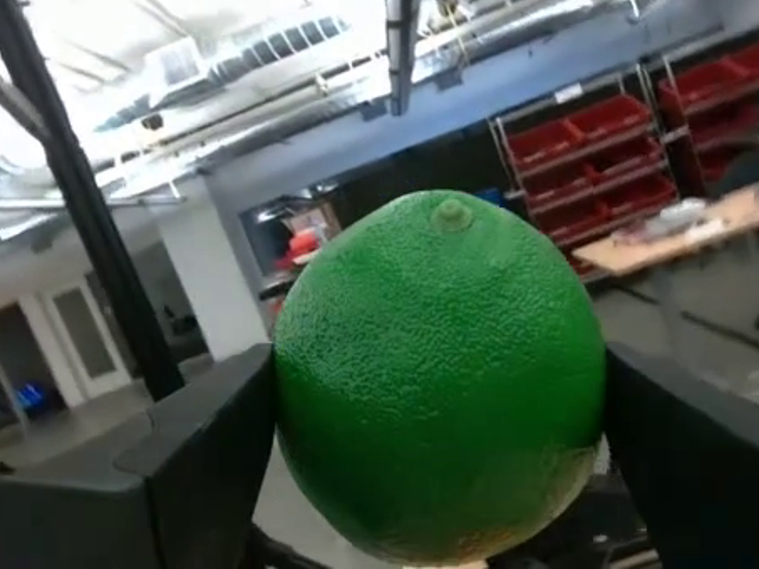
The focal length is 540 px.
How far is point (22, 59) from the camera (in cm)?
62.7
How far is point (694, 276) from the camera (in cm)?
403.9
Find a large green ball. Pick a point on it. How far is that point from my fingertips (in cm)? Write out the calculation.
Where the fingertips would meet: pixel (433, 363), depth ≈ 10.9 cm
Large green ball: pixel (439, 369), depth ≈ 8.5 cm
Forward = object depth - fingertip depth = 8.5 - 10.9 = -2.4 cm
Right of the fingertips ≈ -0.1 cm
Down from the fingertips ≈ -0.3 cm
Distance = √(forward² + right² + down²) = √((-2.4)² + (-0.1)² + (-0.3)²) = 2.4 cm
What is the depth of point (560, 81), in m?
4.70
